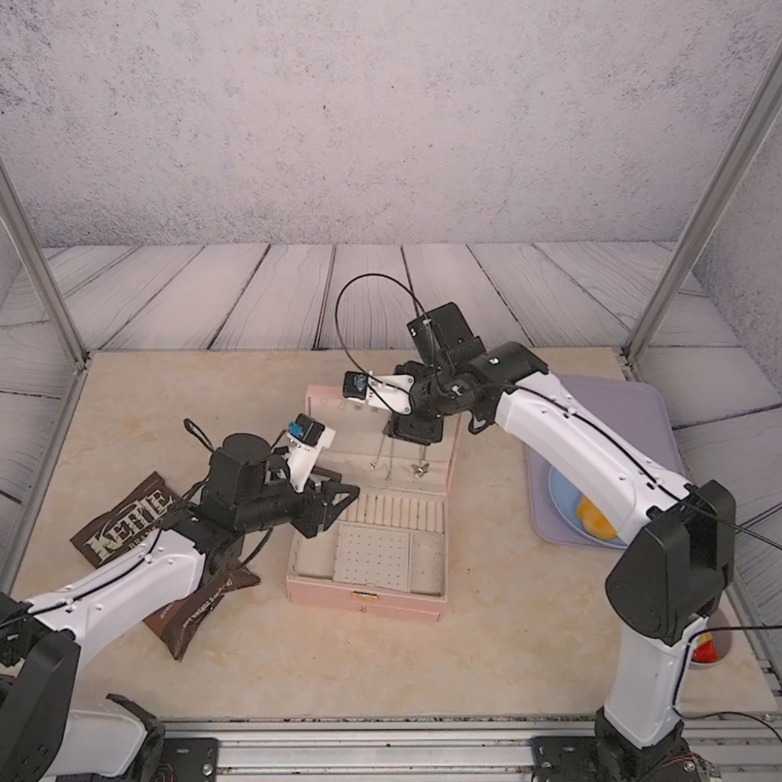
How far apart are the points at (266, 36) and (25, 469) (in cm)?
82.7
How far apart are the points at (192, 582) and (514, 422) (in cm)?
36.5
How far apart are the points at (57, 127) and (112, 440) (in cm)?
53.7
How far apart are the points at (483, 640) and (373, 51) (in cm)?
86.5
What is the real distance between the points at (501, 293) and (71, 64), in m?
0.83
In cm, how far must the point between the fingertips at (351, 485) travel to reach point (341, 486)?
5.7
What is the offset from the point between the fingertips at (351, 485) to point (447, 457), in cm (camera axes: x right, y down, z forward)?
15.0, -3.2, 7.9
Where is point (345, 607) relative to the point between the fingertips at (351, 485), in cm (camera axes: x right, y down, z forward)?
-0.6, 18.9, 5.6
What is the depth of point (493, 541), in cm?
96.1
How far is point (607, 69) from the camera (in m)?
0.86
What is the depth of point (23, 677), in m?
0.42
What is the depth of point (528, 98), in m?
0.89
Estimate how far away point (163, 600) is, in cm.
57.2
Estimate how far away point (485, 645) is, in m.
0.85
